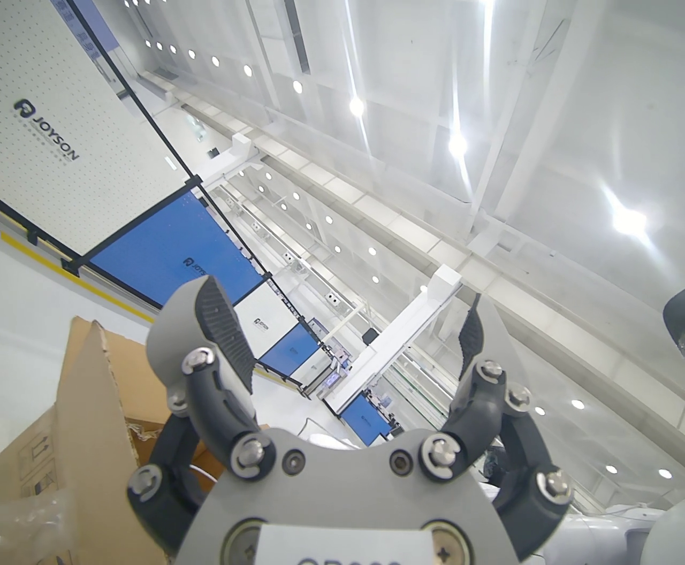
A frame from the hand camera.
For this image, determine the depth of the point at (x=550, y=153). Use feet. About 19.5 feet
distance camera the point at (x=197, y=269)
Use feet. About 8.3 feet
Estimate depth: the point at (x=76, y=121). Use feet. About 4.5 feet
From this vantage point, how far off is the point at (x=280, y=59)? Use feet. About 29.4 feet
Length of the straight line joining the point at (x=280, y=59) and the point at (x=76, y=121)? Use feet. About 34.6 feet
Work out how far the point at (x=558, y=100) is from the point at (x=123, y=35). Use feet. About 59.9 feet
